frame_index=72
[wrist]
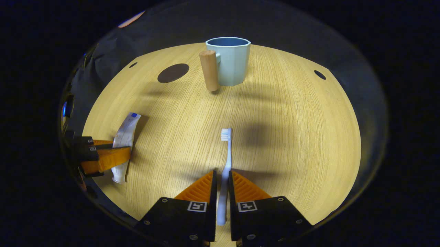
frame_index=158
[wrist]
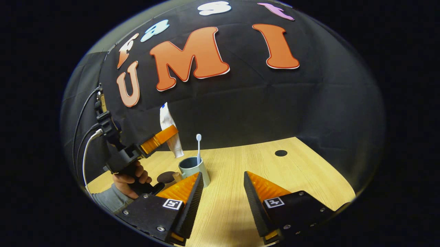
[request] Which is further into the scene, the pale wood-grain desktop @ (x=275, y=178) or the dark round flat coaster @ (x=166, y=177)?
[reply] the dark round flat coaster
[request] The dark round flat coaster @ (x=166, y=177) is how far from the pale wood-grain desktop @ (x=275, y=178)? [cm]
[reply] roughly 41.7 cm
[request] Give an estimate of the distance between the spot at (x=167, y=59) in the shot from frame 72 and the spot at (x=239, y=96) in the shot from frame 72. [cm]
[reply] roughly 32.7 cm
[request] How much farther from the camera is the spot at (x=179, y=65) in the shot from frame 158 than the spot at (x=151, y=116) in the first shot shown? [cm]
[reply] 20.2 cm
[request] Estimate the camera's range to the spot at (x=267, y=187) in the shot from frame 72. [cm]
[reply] roughly 14.2 cm
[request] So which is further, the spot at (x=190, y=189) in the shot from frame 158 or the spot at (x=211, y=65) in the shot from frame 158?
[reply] the spot at (x=211, y=65) in the shot from frame 158
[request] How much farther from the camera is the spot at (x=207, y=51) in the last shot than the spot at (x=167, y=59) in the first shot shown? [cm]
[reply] 6.5 cm
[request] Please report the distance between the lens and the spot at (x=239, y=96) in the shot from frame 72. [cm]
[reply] roughly 21.0 cm
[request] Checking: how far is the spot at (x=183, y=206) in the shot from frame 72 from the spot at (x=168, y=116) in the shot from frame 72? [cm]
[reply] roughly 18.2 cm
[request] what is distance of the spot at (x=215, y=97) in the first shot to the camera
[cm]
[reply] roughly 21.3 cm
